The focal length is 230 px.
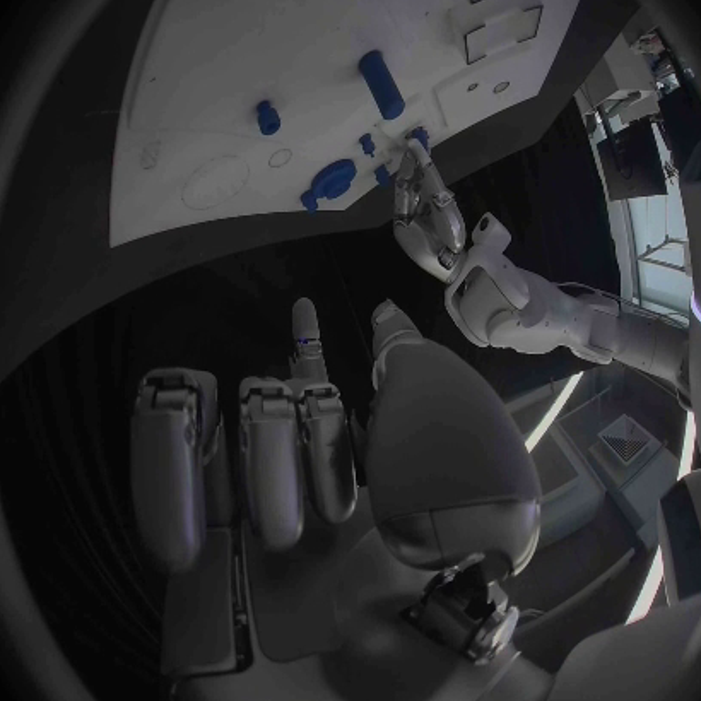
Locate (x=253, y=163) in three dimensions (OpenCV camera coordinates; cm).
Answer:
(-8.7, -13.5, 16.9)

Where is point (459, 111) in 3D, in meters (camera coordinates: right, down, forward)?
(0.135, -0.245, 0.211)

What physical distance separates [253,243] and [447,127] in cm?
33.0

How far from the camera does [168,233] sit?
0.180 m

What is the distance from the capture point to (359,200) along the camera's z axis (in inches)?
16.99

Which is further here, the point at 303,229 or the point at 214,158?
the point at 303,229

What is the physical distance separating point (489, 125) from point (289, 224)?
385 mm

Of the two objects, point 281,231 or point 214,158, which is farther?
point 281,231

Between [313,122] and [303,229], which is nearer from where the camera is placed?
[313,122]

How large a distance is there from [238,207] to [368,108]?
0.159 m

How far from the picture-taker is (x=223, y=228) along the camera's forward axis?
0.804ft

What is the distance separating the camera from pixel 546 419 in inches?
50.94

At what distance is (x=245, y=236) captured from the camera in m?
0.305

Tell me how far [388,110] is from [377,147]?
0.558ft

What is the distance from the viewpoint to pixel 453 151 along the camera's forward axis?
0.361 m

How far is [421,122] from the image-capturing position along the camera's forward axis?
214mm

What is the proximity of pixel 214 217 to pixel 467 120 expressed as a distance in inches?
13.91

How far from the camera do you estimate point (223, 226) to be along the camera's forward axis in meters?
0.241

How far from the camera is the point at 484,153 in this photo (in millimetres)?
422

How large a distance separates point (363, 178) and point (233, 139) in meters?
0.250

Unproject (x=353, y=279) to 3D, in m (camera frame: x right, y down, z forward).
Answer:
(0.010, -0.221, 0.874)
